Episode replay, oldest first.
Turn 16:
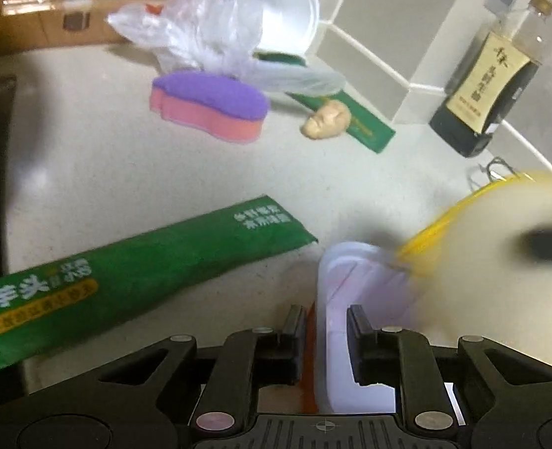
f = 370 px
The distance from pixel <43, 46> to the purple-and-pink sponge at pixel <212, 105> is 253 millimeters.
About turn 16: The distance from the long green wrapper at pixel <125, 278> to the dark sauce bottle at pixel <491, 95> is 472 millimeters.
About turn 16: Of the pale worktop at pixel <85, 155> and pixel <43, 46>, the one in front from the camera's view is the pale worktop at pixel <85, 155>.
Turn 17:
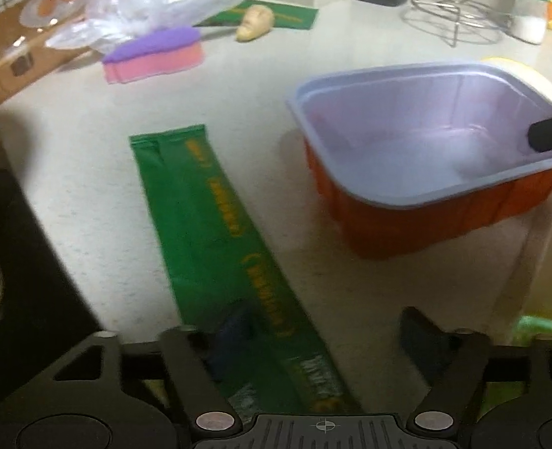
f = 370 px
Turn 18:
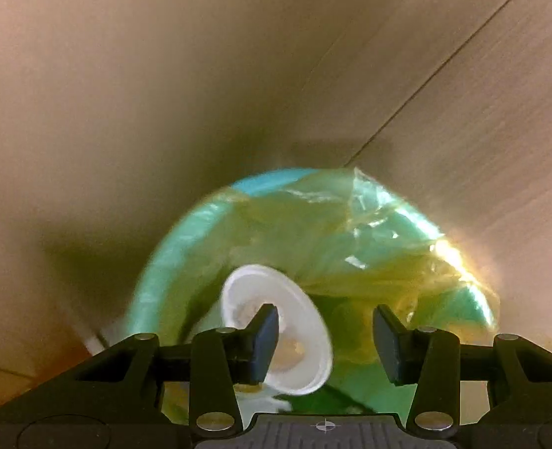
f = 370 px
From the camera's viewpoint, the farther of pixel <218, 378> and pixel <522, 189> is pixel <522, 189>.
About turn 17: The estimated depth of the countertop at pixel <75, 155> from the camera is 273 millimeters.
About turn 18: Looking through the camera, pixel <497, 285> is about 340 millimeters away.
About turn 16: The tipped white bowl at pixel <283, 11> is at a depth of 415 millimeters.
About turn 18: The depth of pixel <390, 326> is 109 millimeters.
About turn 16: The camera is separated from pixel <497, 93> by 401 millimeters.
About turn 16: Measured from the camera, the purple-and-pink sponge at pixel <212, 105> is 305 millimeters away.
